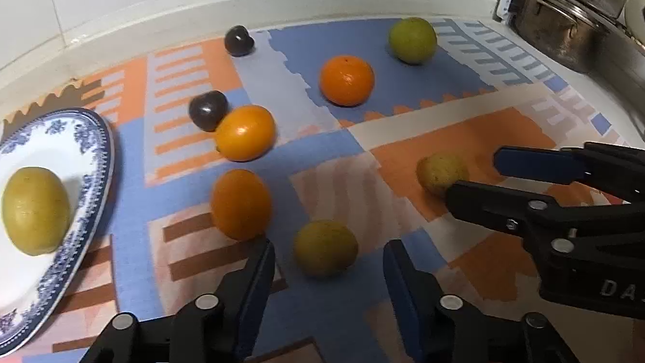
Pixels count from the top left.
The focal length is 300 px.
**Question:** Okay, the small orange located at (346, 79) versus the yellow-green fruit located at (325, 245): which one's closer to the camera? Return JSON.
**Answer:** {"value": "yellow-green fruit"}

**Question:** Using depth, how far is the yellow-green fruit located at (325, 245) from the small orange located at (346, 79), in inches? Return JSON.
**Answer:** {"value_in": 4.8}

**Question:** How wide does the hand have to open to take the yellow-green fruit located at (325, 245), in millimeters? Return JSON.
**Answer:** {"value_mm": 28}

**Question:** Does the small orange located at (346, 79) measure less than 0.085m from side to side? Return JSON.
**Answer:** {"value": true}

